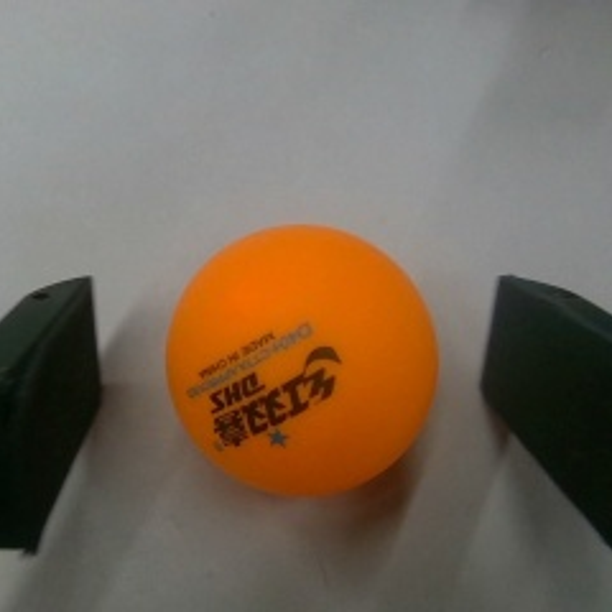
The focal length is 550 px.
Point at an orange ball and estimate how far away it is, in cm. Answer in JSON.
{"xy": [302, 358], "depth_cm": 6.4}
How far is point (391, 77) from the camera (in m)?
0.139
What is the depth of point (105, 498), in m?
0.094
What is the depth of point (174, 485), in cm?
9.4
